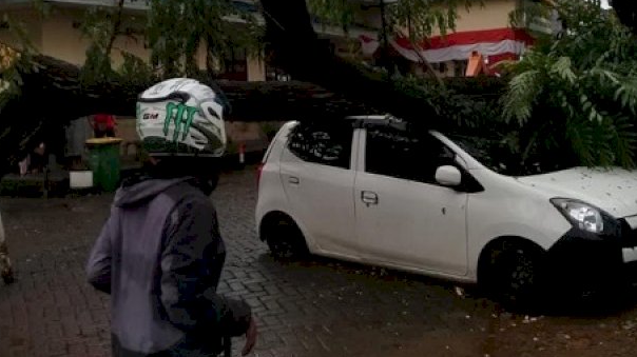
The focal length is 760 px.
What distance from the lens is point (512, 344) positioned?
19.5ft

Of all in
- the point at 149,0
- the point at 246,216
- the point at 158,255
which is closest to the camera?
the point at 158,255

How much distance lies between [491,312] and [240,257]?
349 cm

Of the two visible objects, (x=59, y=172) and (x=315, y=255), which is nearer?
(x=315, y=255)

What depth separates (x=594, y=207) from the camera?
618cm

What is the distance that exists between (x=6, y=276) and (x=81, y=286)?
3.17ft

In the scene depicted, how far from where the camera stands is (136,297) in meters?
2.68

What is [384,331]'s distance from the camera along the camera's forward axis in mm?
6351

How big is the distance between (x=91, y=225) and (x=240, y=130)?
10005mm

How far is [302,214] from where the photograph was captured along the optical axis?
8.29 m

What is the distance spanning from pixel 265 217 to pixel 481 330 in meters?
3.24

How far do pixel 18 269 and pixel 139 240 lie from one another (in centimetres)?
715

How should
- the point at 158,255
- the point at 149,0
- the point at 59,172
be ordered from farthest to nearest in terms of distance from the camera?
1. the point at 59,172
2. the point at 149,0
3. the point at 158,255

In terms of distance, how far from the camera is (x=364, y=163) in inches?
302

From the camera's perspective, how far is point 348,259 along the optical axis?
8.04 meters

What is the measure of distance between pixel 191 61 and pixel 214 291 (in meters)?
3.32

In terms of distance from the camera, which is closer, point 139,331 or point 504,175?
point 139,331

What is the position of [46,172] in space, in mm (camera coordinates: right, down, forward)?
(-5349, -127, 15046)

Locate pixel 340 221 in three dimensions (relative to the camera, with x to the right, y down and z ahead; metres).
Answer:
(0.22, 0.45, 7.89)

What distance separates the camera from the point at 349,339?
6177mm

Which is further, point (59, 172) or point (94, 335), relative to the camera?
point (59, 172)

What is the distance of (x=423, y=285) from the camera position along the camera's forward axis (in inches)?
298

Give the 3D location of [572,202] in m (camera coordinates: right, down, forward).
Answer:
(2.10, 0.20, 6.26)
